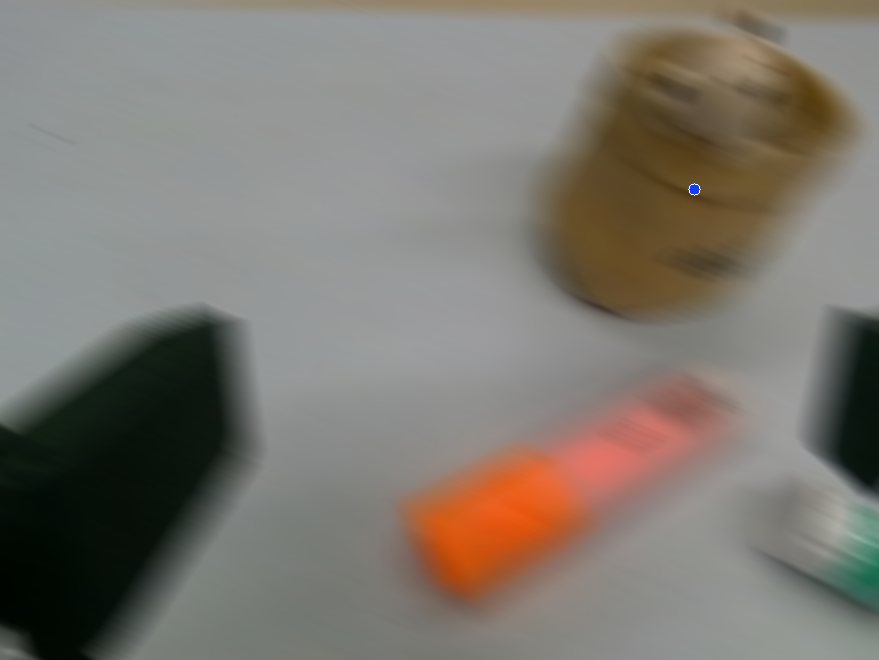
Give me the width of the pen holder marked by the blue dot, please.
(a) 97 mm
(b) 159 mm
(a) 97 mm
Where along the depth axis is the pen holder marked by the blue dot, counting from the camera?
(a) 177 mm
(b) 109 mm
(a) 177 mm
